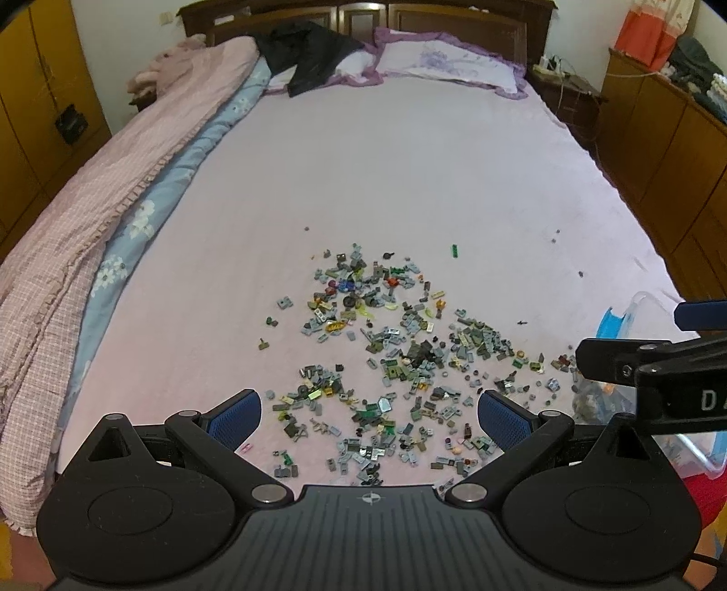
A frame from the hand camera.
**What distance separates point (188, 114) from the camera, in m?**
0.879 meters

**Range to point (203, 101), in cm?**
94.9 centimeters

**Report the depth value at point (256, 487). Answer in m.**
0.061 meters

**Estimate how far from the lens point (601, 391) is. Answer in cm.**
40.3 centimeters

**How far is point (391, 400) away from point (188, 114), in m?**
1.097 meters

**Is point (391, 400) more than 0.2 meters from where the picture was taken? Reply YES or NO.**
YES

